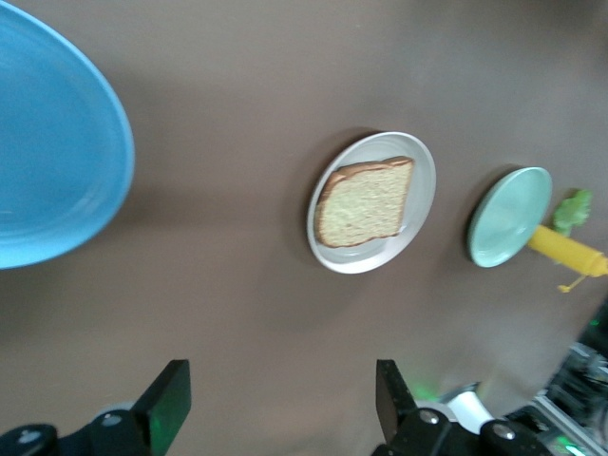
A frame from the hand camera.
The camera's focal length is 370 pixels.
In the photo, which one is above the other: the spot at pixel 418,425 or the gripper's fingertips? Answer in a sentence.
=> The gripper's fingertips appear above the spot at pixel 418,425 in the photo.
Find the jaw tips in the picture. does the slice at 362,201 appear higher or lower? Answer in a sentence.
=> In the picture, the slice at 362,201 appears higher than the jaw tips.
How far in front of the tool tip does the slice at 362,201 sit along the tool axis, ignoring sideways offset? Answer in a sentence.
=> Looking down the gripper's axis, the fingertips are behind the slice at 362,201 by 12 inches.
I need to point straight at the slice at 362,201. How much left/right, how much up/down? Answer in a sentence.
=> Aligning the claw with the slice at 362,201 in the gripper frame takes 3 inches to the right and 3 inches up.
